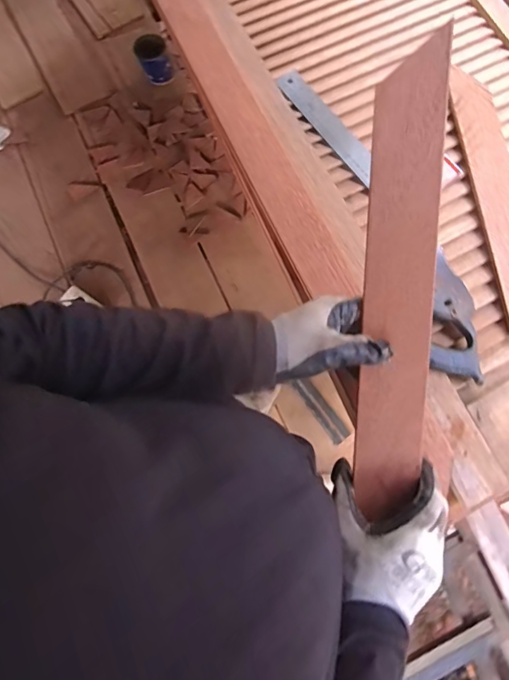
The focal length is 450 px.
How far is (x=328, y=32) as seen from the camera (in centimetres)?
65.3

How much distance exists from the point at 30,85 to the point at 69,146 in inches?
11.52

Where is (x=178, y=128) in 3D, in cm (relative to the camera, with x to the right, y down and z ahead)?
(-25.1, -72.2, 144.2)

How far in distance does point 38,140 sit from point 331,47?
121.9cm

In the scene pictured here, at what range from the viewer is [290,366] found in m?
0.40

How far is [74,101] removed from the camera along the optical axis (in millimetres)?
1507

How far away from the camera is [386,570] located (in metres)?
0.42

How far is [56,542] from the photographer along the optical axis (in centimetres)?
26.2

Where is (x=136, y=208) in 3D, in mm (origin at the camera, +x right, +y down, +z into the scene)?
(-365, -438, 1445)

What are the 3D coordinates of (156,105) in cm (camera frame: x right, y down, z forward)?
(-33.2, -81.4, 146.6)

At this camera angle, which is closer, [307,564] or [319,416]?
[307,564]

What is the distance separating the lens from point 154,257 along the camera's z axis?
1430 mm

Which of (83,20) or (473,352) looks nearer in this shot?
(473,352)

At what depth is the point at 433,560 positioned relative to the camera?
42.3cm

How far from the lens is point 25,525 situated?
0.849ft

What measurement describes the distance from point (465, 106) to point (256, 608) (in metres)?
0.67

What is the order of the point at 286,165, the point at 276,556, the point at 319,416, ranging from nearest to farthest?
the point at 276,556, the point at 286,165, the point at 319,416

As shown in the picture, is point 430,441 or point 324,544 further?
point 430,441

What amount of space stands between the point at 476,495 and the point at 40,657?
469 millimetres

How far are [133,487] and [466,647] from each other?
1.58 metres

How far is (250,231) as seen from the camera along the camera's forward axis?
1.37 metres

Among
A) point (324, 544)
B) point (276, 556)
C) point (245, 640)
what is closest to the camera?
point (245, 640)

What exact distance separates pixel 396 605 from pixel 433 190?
35.5cm
